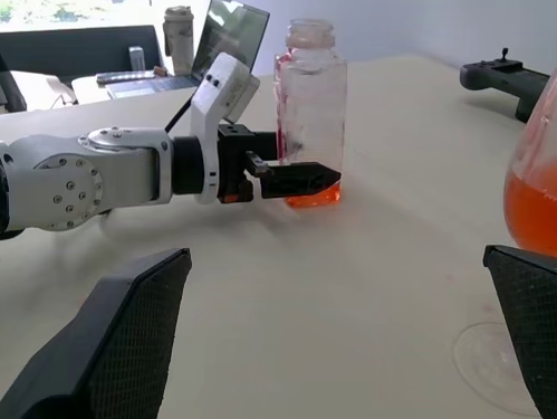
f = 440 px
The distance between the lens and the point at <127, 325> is 6.9 centimeters.
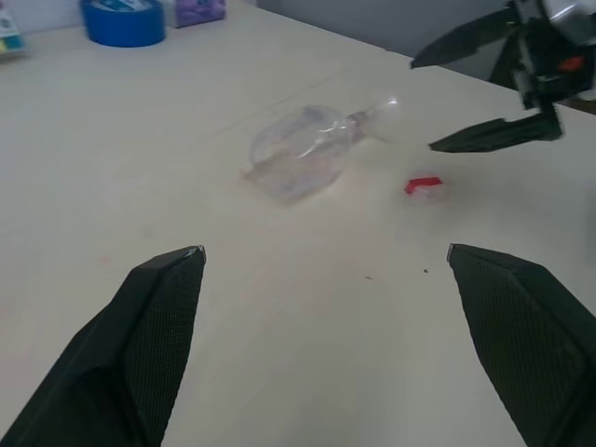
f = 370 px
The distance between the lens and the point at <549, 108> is 25.3 centimeters.
